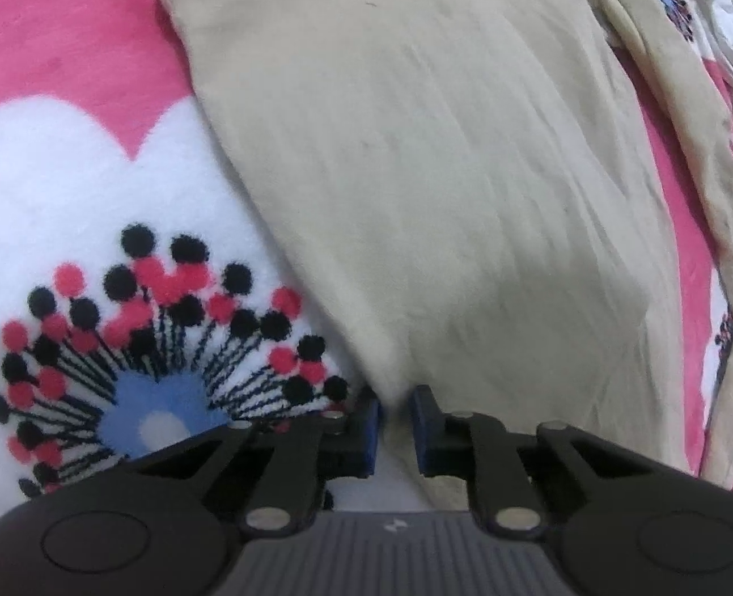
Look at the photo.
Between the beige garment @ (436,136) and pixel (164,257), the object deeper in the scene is the beige garment @ (436,136).
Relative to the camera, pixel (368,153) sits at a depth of 132mm.
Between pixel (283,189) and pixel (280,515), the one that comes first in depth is pixel (280,515).
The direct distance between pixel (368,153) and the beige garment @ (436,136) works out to 29mm.
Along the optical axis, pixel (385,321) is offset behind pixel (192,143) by 27mm.
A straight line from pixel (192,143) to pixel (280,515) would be 100mm long.
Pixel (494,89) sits 154mm from the camera.
